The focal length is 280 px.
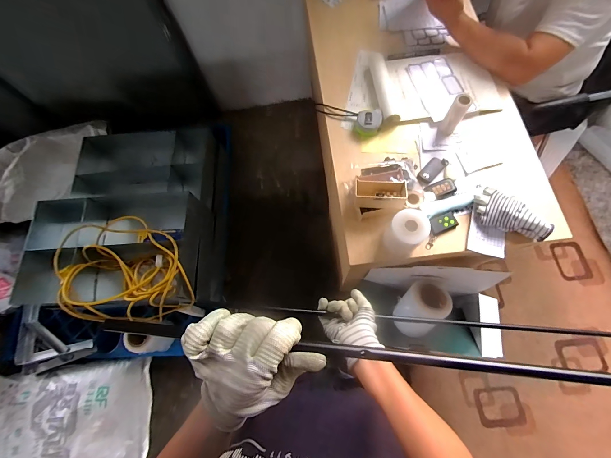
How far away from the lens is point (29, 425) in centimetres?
103.6

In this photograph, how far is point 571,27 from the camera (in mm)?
668

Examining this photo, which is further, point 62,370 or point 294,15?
point 294,15

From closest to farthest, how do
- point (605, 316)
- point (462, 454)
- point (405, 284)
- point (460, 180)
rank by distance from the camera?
point (462, 454)
point (460, 180)
point (405, 284)
point (605, 316)

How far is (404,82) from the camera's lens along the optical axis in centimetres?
76.6

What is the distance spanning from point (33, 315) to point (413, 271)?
1.504 m

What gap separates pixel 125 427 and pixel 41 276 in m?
0.675

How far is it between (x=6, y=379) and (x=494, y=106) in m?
1.999

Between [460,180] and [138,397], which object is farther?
[138,397]

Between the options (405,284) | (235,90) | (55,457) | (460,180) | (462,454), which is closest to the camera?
(462,454)

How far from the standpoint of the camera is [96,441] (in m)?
1.064

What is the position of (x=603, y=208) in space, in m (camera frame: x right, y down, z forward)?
(1.452, -0.100, 1.357)

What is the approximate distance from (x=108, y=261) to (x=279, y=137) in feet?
3.241

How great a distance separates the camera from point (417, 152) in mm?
704

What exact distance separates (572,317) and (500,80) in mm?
1179

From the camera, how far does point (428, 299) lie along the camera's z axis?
0.835 meters

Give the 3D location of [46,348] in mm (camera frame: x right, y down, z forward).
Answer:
(-1079, 500, 1160)

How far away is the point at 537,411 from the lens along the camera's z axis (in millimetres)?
1096

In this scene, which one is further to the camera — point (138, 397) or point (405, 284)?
point (138, 397)

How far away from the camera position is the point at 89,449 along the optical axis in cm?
105.3

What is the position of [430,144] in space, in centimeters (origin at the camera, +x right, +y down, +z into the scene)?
(31.9, -21.3, 70.7)

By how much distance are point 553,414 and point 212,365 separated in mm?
1485

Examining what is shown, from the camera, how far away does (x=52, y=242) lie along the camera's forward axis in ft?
3.059
